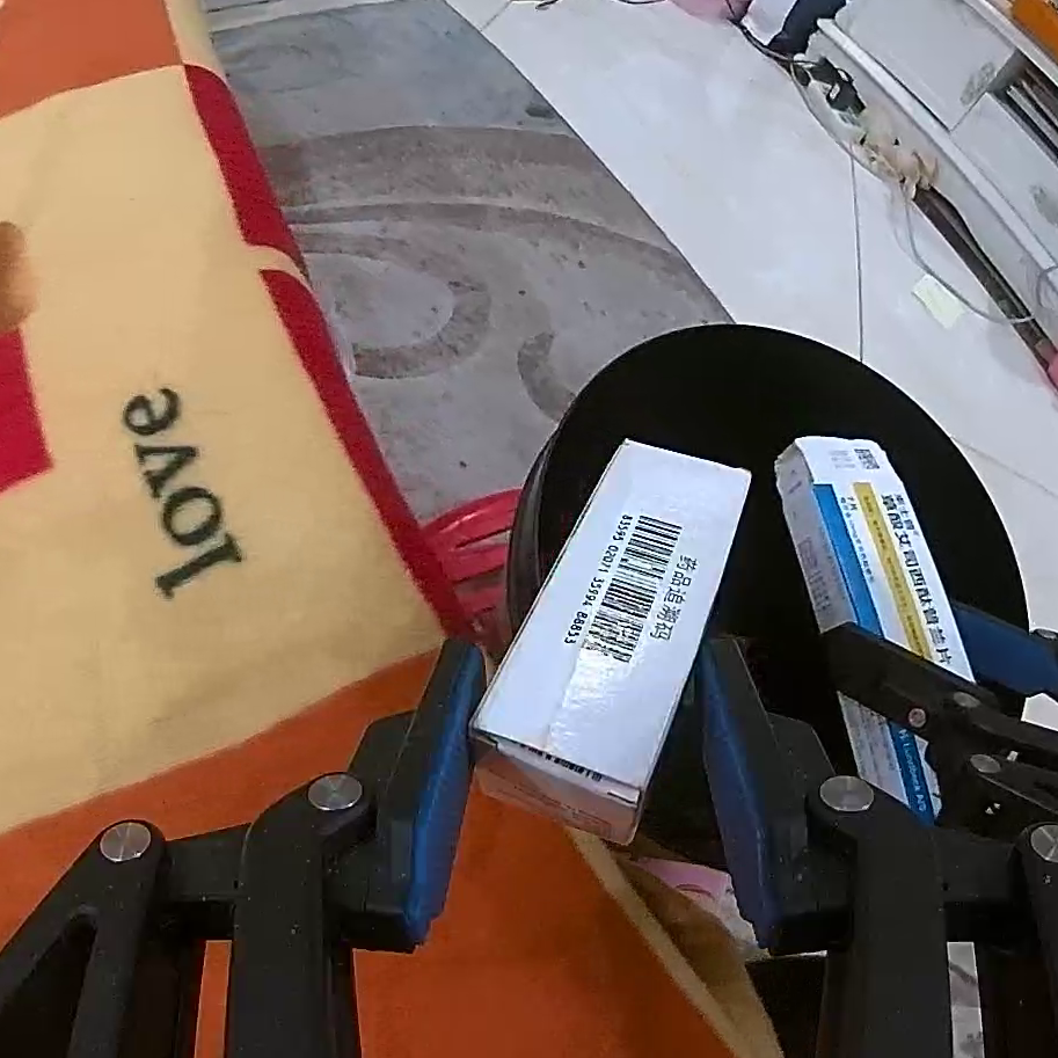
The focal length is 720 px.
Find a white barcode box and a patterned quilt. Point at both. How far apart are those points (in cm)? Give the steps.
White barcode box: pixel (575, 714), depth: about 10.9 cm
Patterned quilt: pixel (66, 546), depth: about 14.5 cm
Gap across the image: about 13.1 cm
Depth gap = 14.5 - 10.9 = 3.6 cm
Total distance = sqrt(gap across the image^2 + depth gap^2) = sqrt(13.1^2 + 3.6^2) = 13.6 cm
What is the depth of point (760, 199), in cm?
115.1
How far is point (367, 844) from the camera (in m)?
0.072
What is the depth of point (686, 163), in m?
1.130
